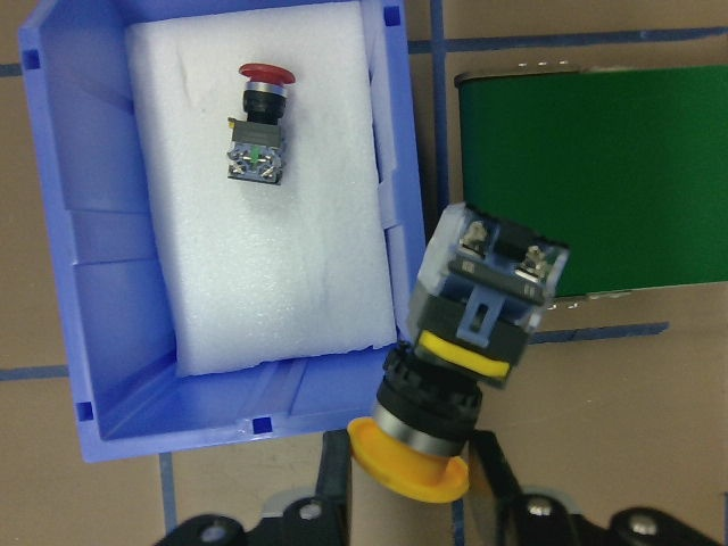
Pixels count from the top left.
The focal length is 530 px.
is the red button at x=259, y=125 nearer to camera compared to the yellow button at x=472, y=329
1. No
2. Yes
1. No
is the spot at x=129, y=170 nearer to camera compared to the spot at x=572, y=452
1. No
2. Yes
2. Yes
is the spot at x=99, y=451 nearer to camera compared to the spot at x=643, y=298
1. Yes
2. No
1. Yes
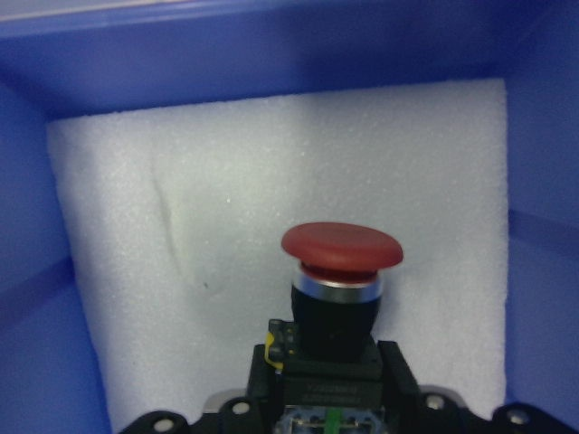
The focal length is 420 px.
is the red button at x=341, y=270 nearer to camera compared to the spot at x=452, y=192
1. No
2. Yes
2. Yes
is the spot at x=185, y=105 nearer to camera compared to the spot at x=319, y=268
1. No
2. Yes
1. No
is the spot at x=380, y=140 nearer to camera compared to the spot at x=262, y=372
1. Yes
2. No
2. No
